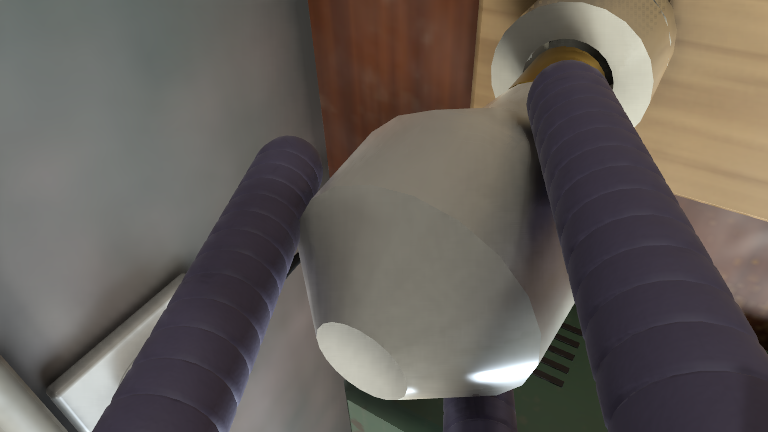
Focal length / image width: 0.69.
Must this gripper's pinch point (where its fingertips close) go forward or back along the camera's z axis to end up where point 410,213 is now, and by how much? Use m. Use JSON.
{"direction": "back", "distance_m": 0.050}

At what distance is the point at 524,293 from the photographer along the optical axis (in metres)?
0.089

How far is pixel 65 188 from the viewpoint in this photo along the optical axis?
22.0 centimetres

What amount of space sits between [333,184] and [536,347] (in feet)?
0.156

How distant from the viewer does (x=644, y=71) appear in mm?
159

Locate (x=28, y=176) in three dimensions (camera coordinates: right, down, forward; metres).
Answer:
(-0.136, -0.015, 0.205)

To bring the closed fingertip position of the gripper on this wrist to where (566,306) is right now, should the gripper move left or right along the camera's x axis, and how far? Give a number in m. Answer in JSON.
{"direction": "right", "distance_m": 0.021}

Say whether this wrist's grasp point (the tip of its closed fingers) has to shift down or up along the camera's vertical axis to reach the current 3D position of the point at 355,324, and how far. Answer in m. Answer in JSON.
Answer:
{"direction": "down", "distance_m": 0.027}

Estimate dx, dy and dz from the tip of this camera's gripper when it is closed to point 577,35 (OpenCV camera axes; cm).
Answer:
(4.4, -4.7, 2.3)

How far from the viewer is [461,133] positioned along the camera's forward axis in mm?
101

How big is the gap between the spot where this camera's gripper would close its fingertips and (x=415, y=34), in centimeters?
15.1

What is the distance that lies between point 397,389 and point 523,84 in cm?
9.5

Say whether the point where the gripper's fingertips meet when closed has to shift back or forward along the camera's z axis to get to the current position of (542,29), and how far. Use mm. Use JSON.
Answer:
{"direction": "forward", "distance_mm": 28}

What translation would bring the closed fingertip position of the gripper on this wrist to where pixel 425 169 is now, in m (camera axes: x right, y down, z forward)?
(-0.007, 0.000, -0.045)

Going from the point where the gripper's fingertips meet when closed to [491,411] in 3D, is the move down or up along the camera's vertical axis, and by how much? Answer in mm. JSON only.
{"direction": "down", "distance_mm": 51}

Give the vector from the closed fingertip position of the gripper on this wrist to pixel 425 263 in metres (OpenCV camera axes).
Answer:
(-0.008, 0.016, -0.051)

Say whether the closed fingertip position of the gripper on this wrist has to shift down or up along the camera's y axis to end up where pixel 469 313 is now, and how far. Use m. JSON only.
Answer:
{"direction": "down", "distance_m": 0.024}

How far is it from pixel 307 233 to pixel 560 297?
50 mm

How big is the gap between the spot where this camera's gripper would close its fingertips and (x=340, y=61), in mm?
185

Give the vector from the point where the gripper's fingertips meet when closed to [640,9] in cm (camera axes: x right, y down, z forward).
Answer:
(6.3, -5.5, 2.3)
